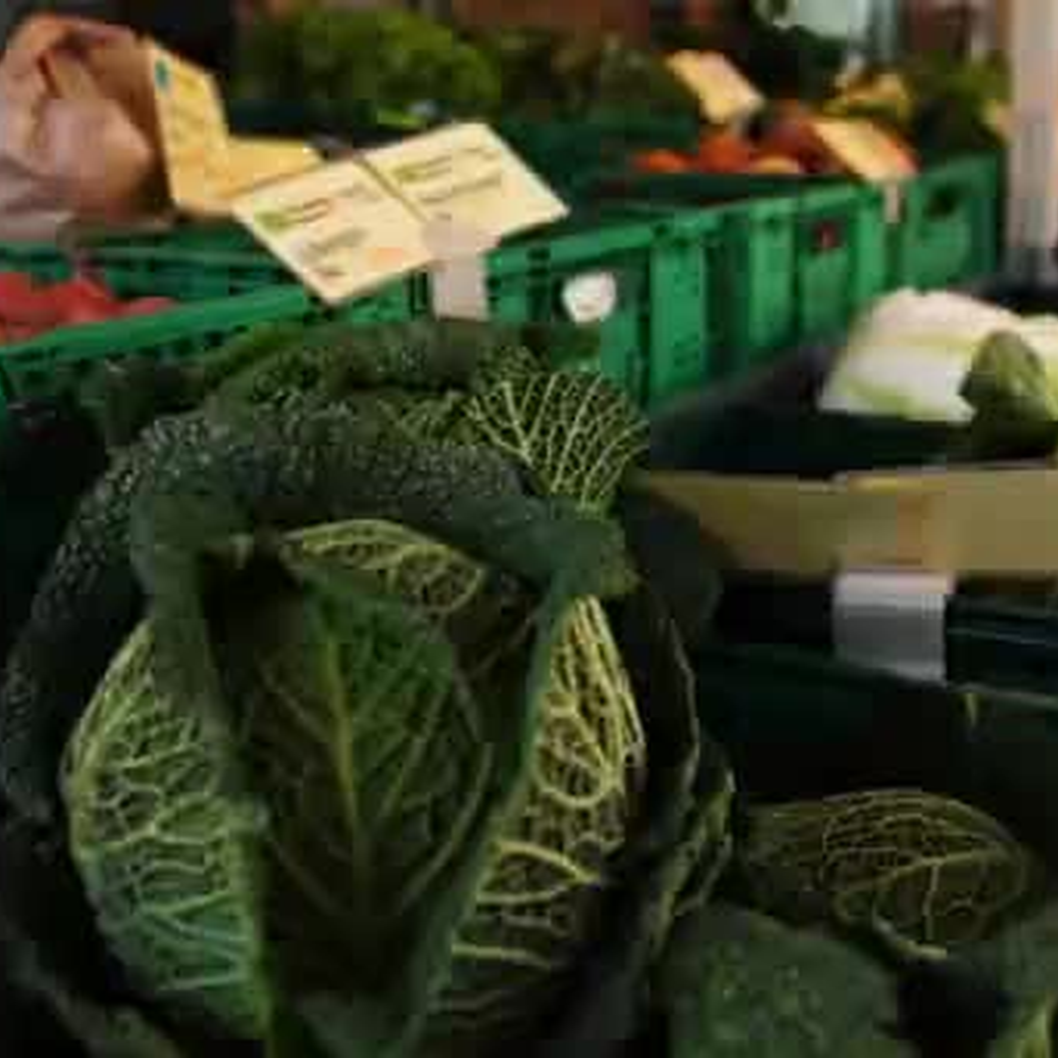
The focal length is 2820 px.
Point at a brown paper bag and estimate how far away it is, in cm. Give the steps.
Pixel: (63, 137)
Opposite edges: (7, 239), (122, 29)
Size in pixels = √((122 − 7)² + (239 − 29)²) = 239 px
Real size ≈ 24.3 cm
Depth = focal length × real size ÷ size in pixels = 2820 × 24.3 ÷ 239 = 286.7 cm
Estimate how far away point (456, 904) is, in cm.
164.1
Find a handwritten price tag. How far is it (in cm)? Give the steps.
Pixel: (335, 230)
Opposite edges: (239, 202), (431, 258)
Size in pixels = √((431 − 239)² + (258 − 202)²) = 200 px
Real size ≈ 16.9 cm
Depth = focal length × real size ÷ size in pixels = 2820 × 16.9 ÷ 200 = 238.3 cm
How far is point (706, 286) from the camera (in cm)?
300.0
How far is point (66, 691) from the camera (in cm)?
177.0
